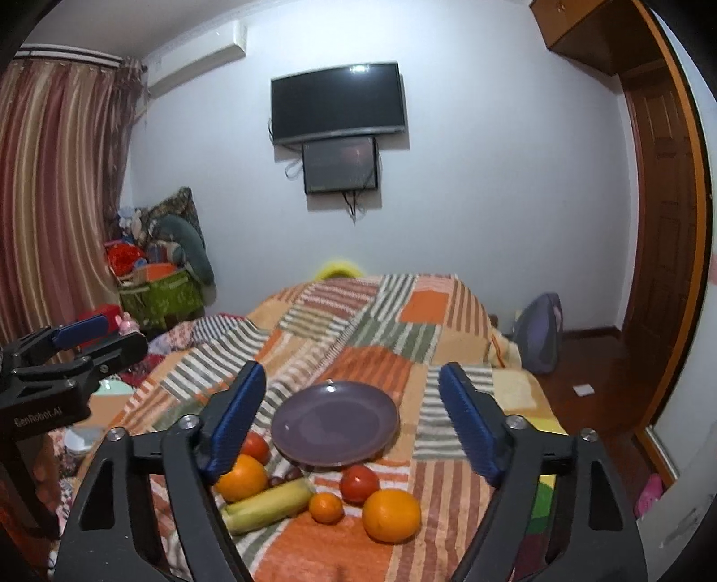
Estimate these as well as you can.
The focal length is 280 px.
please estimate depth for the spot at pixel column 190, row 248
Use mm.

1518 mm from the camera.

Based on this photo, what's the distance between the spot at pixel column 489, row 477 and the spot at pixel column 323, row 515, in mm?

Estimated: 245 mm.

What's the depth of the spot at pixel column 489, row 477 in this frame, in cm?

That's 6.3 cm.

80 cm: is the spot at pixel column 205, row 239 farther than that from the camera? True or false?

true

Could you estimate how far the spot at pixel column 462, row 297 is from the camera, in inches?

I'd estimate 30.2 in.

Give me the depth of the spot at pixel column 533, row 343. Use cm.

It's roughly 123.9 cm from the lens.

